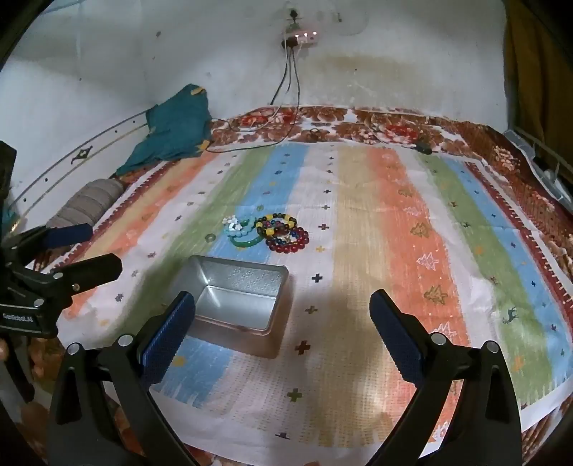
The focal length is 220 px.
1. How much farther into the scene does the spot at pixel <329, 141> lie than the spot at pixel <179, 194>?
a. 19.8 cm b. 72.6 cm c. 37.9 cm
a. 19.8 cm
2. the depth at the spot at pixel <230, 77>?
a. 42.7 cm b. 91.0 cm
b. 91.0 cm
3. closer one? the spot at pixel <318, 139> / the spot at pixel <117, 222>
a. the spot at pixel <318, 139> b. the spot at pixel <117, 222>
b. the spot at pixel <117, 222>
